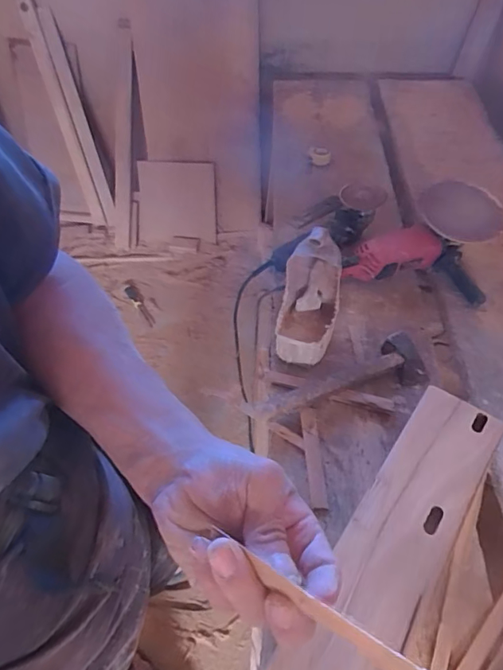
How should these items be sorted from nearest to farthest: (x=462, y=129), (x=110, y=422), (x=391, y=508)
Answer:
(x=110, y=422)
(x=391, y=508)
(x=462, y=129)

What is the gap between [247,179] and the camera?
2098mm

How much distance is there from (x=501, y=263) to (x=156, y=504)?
41.66 inches

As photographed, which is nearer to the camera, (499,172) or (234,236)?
(499,172)

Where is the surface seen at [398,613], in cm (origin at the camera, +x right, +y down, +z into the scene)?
(16.0, 30.3, 51.5)

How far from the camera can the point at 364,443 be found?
78.6cm

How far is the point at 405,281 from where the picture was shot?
103.2 centimetres

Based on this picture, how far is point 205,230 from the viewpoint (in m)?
2.221

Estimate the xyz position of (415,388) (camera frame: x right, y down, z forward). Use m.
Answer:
(0.296, 0.097, 0.852)

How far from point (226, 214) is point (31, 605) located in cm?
202.5

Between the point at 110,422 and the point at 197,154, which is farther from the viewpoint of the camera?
the point at 197,154

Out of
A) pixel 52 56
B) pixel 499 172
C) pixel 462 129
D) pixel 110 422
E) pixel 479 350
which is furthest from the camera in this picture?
pixel 52 56

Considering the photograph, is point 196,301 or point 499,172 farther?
point 196,301

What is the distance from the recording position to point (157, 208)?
2.208 metres

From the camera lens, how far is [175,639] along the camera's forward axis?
47.22 inches

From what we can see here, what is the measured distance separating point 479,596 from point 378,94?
1737 mm

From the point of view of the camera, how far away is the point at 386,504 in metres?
0.599

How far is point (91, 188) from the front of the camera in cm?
222.6

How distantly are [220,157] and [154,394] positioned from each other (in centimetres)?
192.3

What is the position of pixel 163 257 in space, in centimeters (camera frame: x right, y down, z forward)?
(-40.9, -36.1, 220.1)

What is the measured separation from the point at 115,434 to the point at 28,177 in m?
0.203

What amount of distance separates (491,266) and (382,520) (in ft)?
2.475

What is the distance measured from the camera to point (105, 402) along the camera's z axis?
0.349 m
